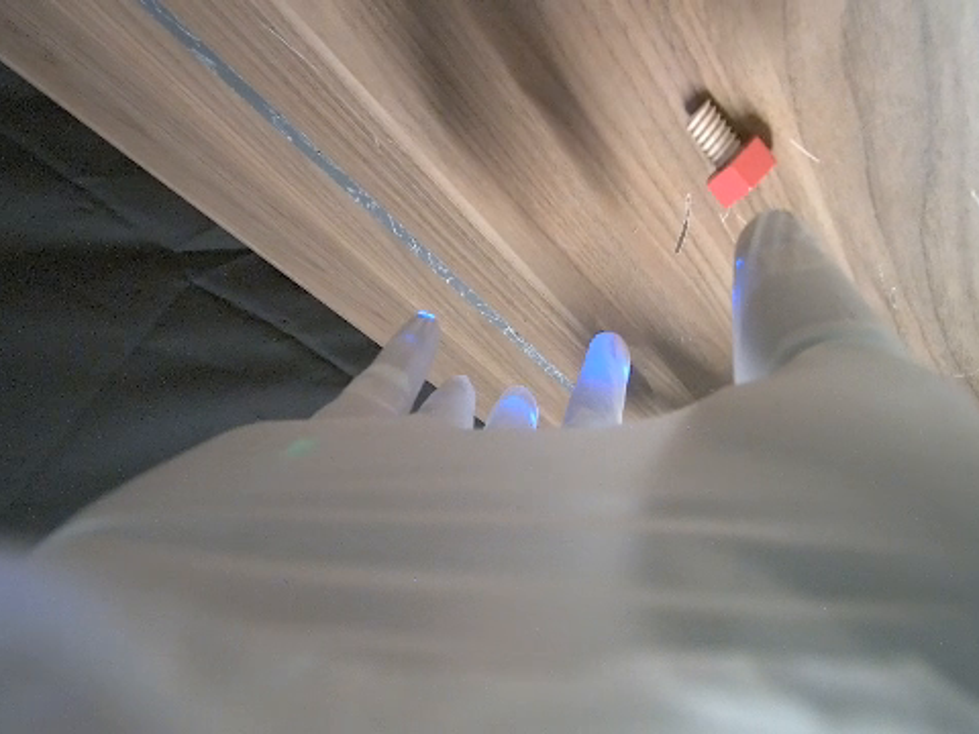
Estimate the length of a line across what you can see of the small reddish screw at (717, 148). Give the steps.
Real span: about 3.3 cm
Edge pixels: (690, 121), (753, 184)
Span in pixels = sqrt((753 - 690)^2 + (184 - 121)^2) = 89 px
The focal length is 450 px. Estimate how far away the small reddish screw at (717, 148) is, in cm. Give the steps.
Depth = focal length * real span / span in pixels = 450 * 3.3 / 89 = 16.7 cm
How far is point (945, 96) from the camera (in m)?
0.142
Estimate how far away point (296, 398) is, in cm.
53.8
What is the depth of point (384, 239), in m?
0.363
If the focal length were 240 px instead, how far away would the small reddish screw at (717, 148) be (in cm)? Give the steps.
Depth = focal length * real span / span in pixels = 240 * 3.3 / 89 = 8.9 cm
